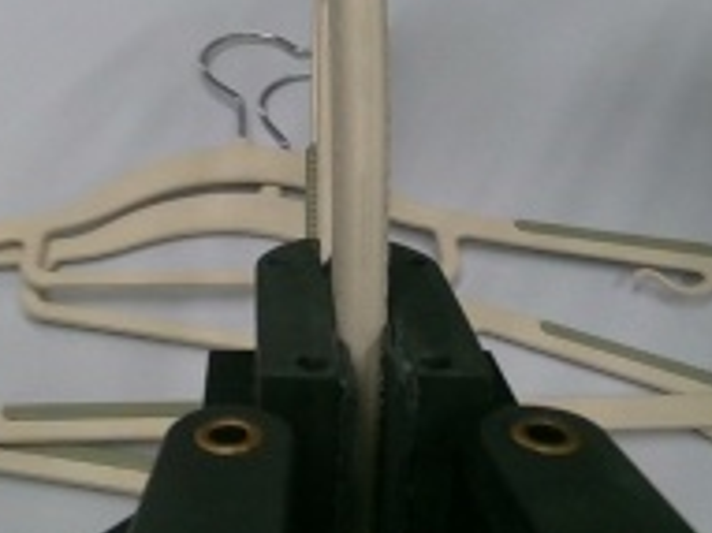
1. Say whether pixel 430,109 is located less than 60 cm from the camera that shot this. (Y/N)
Y
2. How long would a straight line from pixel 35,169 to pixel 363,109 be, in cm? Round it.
26
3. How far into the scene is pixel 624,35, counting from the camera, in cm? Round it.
40
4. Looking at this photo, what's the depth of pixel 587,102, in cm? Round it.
37
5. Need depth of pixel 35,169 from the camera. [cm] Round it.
31
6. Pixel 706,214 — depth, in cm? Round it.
33
